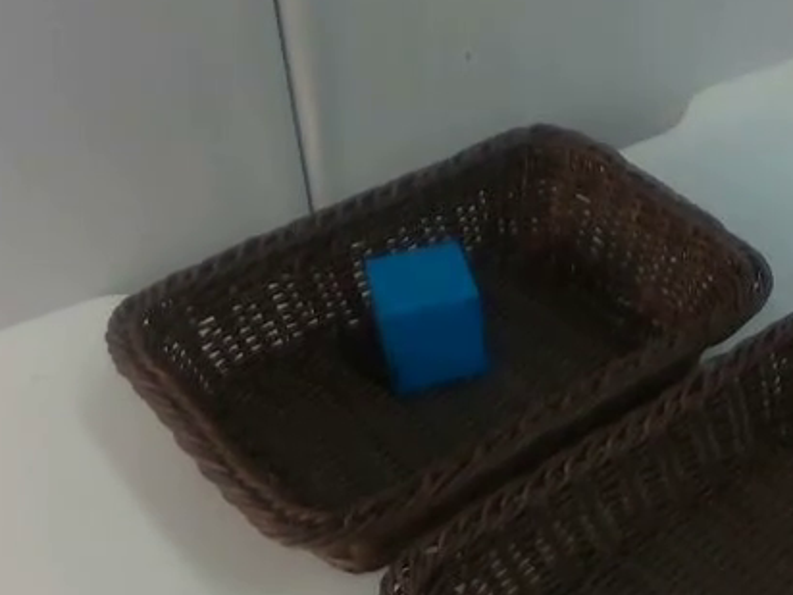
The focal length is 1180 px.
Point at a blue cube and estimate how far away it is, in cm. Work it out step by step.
Pixel: (422, 289)
Opposite edges: (412, 250), (446, 384)
Span in pixels = √((446 - 412)² + (384 - 250)²) = 138 px
True span ≈ 6.9 cm
Distance from the camera = focal length × true span / span in pixels = 1180 × 6.9 / 138 = 59.0 cm
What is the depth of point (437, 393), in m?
0.603
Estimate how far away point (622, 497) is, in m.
0.536
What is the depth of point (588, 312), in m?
0.651
